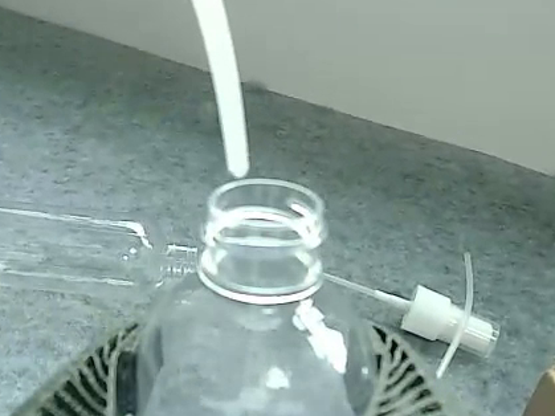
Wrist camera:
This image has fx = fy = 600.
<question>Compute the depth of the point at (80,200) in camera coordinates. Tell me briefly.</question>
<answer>Close to 354 mm.</answer>
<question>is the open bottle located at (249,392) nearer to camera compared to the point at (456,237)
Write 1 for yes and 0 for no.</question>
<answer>1</answer>
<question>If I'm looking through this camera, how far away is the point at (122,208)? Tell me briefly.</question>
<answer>353 mm or so.</answer>
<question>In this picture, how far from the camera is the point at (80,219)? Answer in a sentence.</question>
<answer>It's 337 mm away.</answer>
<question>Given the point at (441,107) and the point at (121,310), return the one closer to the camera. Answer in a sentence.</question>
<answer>The point at (121,310) is closer.</answer>
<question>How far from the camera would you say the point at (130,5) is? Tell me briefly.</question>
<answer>Depth: 544 mm.</answer>
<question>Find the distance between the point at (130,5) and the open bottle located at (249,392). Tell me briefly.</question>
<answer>~518 mm</answer>
